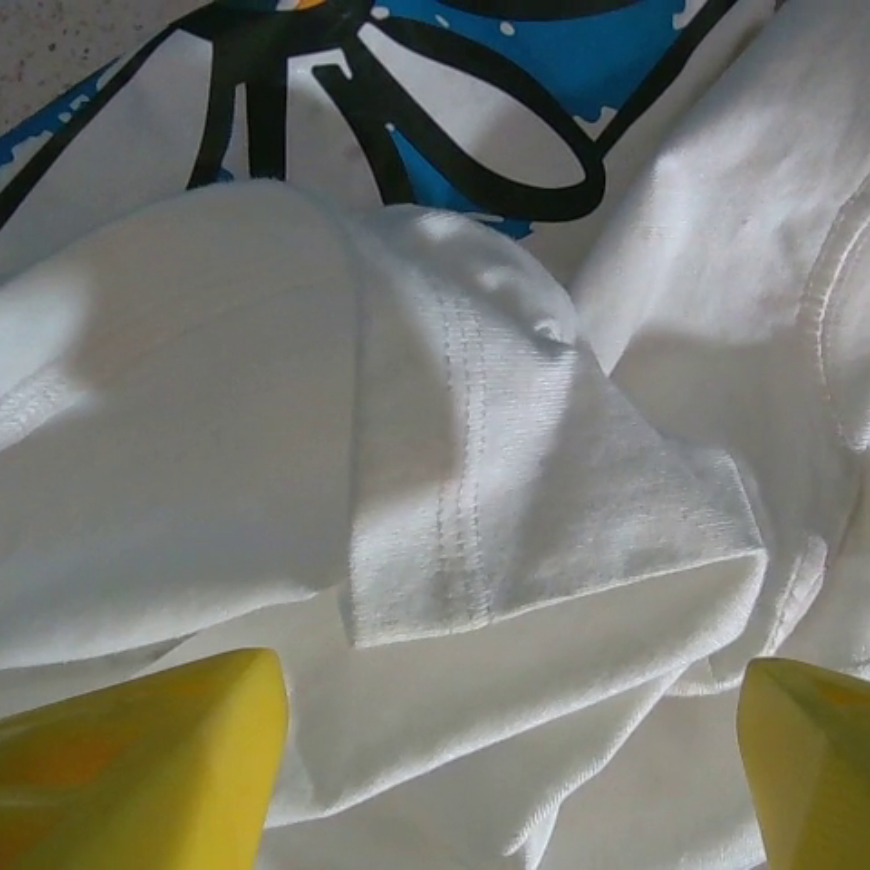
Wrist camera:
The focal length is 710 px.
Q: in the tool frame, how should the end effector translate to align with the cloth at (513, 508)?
0.0 centimeters to the right; 1.0 centimeters up
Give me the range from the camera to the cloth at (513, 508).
11.4 centimeters
